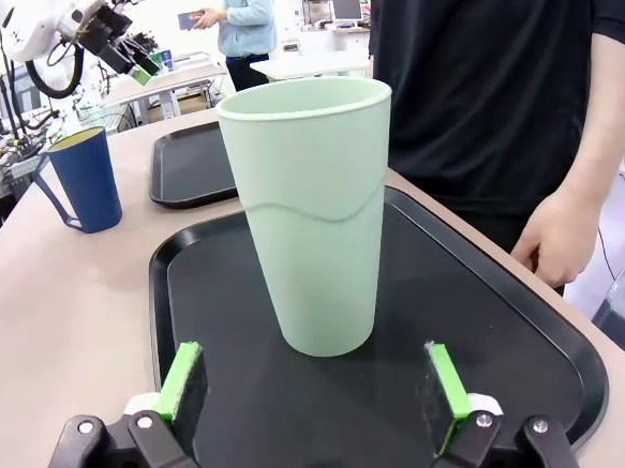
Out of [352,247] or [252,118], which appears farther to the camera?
[352,247]

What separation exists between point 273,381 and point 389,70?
0.41 metres

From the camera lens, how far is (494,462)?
8.5cm

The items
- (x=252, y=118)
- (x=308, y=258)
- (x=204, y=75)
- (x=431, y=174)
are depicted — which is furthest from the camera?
(x=204, y=75)

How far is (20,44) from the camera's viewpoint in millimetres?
482

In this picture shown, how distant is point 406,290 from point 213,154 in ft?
1.39

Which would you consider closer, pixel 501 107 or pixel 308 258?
pixel 308 258

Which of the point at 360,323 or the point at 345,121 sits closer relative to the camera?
the point at 345,121

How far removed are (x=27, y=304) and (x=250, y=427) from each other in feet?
0.96

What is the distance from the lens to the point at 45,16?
0.48 metres

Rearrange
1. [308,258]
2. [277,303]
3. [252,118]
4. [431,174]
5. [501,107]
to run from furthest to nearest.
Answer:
[431,174], [501,107], [277,303], [308,258], [252,118]

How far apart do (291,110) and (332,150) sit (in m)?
0.07

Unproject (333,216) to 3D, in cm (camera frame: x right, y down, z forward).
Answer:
(1.0, -0.8, 18.2)

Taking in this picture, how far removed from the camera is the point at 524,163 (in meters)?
0.39

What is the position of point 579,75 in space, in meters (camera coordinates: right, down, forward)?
(0.290, -0.174, 0.324)

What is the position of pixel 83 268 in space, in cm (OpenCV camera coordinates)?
(-25.1, 3.7, 37.1)

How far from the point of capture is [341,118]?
0.15m

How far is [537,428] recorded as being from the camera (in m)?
0.08

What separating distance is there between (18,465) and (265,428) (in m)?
0.19

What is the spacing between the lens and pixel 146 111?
8.948 ft

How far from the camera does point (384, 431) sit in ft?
0.64

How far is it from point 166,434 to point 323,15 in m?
5.30

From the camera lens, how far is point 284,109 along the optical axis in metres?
0.22
